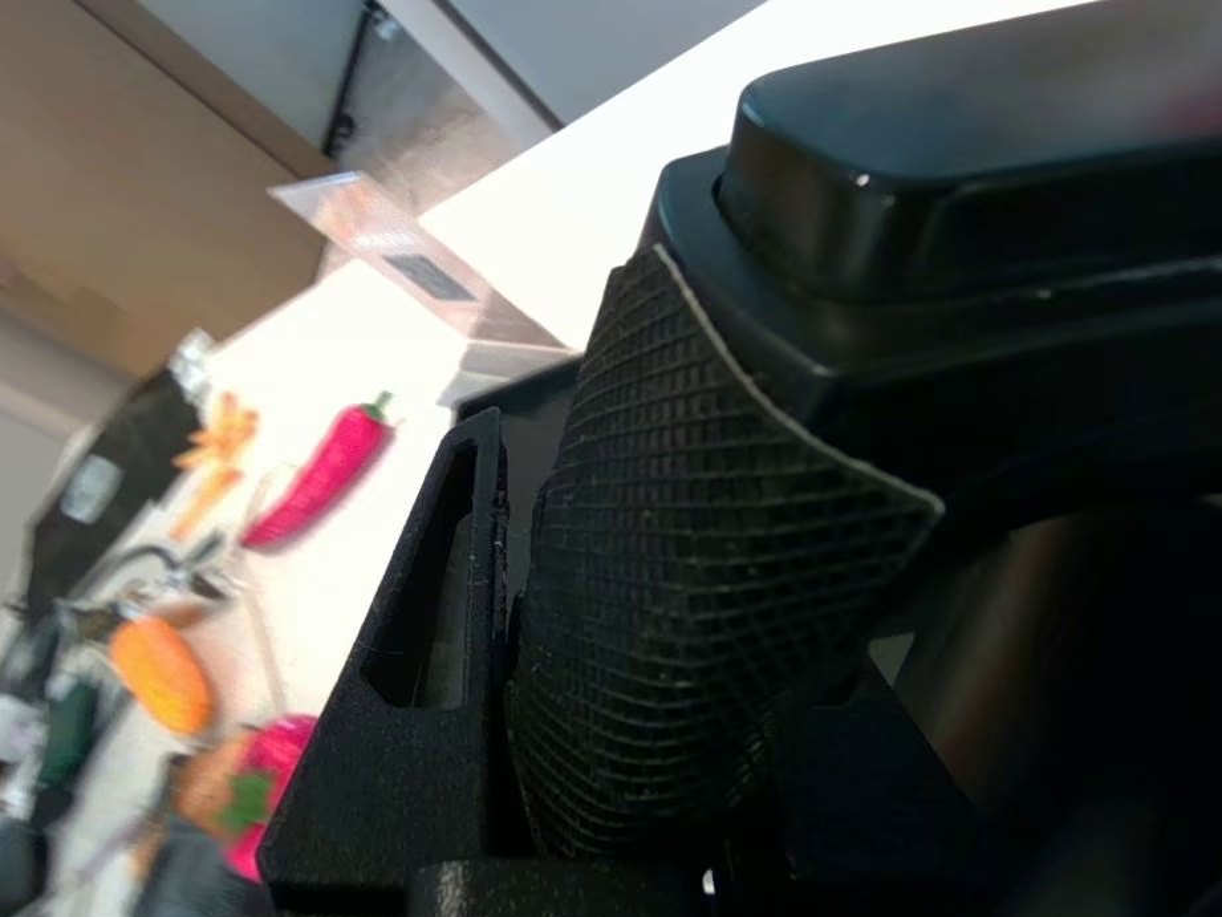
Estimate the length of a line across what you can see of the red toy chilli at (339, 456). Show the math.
Actual size ≈ 14.1 cm
Edge pixels: (268, 546), (389, 395)
Apparent size = √((389 − 268)² + (546 − 395)²) = 193 px
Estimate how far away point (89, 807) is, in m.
0.64
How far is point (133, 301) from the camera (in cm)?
240.9
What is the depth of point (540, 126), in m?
1.91
